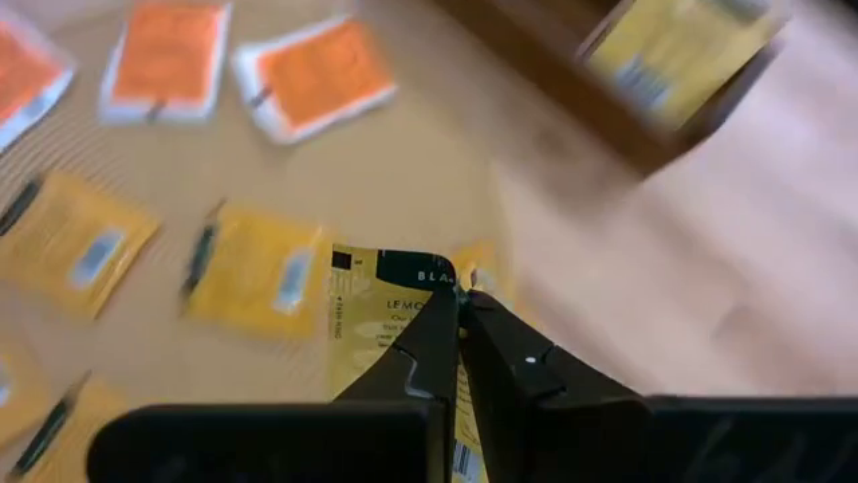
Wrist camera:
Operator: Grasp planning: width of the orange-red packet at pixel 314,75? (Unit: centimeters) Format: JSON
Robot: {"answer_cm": 8.5}
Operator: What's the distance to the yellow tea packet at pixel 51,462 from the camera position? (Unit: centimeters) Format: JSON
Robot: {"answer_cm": 21.8}
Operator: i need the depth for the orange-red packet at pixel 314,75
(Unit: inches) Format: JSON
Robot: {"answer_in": 10.5}
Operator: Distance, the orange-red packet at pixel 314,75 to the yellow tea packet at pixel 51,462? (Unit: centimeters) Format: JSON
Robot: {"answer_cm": 25.0}
